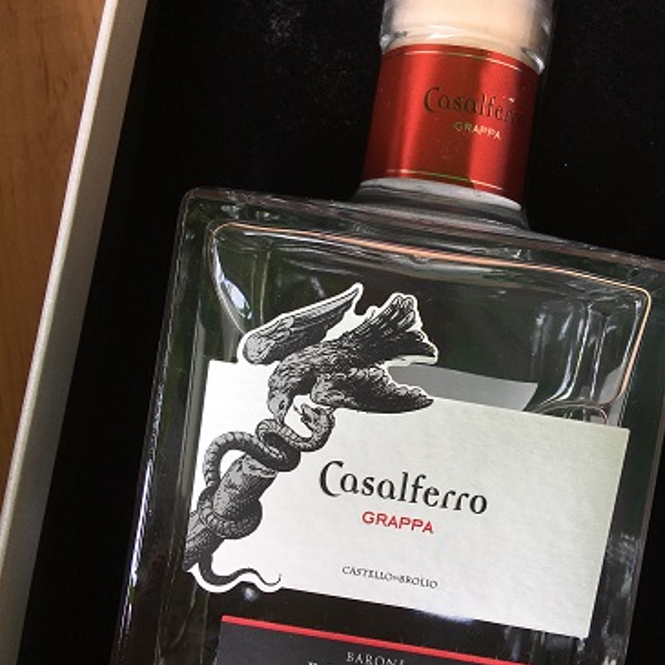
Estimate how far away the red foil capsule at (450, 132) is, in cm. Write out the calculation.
Endpoints: (373, 107), (531, 130)
True size: about 3.5 cm
Size in pixels = sqrt((531 - 373)^2 + (130 - 107)^2) = 160 px
Focal length: about 920 px
Depth = focal length * true size / size in pixels = 920 * 3.5 / 160 = 20.1 cm
